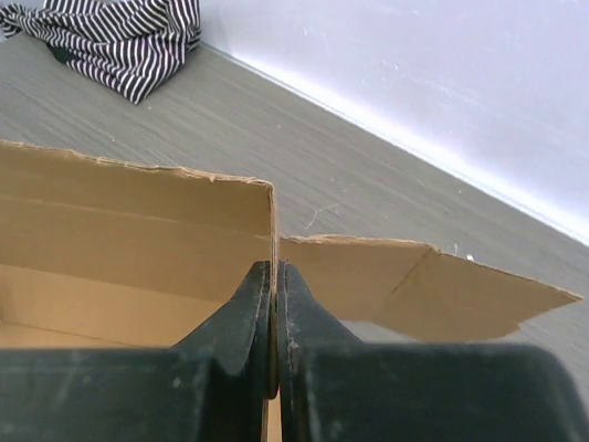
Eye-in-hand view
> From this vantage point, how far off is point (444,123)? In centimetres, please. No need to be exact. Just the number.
55
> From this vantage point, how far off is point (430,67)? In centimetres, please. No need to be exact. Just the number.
51
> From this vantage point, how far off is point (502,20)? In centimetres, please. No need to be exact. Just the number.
44
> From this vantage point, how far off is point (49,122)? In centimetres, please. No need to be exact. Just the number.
53
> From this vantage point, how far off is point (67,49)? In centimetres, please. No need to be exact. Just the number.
59
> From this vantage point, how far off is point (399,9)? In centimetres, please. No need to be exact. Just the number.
49
